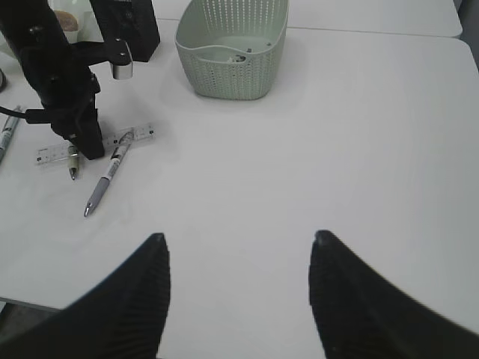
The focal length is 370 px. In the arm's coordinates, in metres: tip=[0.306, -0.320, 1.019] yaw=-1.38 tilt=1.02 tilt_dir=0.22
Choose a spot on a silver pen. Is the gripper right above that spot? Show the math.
Silver pen: pixel (120, 151)
Where the gripper would land: (245, 354)
Gap right in the image ≈ -0.163 m
Gap up in the image ≈ 0.253 m
Image right, in the arm's axes = (cos(yaw), sin(yaw)) = (cos(-1.38), sin(-1.38)) = (0.190, -0.982)
Image up, in the arm's axes = (-sin(yaw), cos(yaw)) = (0.982, 0.190)
Move = gap right * image right + gap up * image up = -0.163 * (0.190, -0.982) + 0.253 * (0.982, 0.190) = (0.217, 0.208) m
New position = tip + move = (0.306, -0.320) + (0.217, 0.208) = (0.523, -0.112) m
Length of the move = sqrt(0.217^2 + 0.208^2) = 0.301 m
Lined up (within 0.02 m)? 0.301 >= 0.02, so no
